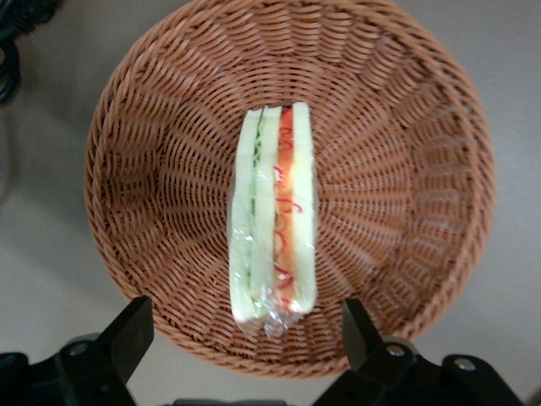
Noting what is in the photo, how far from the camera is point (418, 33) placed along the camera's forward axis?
0.656 ft

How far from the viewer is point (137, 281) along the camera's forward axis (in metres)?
0.275

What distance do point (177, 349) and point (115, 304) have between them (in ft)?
0.253

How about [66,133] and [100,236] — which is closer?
[100,236]

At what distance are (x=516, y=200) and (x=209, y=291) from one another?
0.280 metres

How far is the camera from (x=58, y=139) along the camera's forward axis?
29.5 centimetres

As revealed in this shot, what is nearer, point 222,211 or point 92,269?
point 222,211

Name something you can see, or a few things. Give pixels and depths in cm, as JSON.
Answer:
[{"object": "sandwich", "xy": [275, 211], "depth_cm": 20.1}]

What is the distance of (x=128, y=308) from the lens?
14.4 cm

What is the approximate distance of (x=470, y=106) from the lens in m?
0.210

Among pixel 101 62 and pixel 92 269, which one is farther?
pixel 92 269

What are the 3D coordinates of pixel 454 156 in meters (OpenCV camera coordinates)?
(0.127, -0.036, 0.229)

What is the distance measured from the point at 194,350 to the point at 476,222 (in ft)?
0.797

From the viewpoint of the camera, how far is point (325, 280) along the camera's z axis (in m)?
0.290

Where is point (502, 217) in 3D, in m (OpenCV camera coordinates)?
(0.196, 0.009, 0.278)

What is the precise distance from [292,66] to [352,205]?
0.392 ft

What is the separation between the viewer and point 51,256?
32.2cm

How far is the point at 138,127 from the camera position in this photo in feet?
0.810
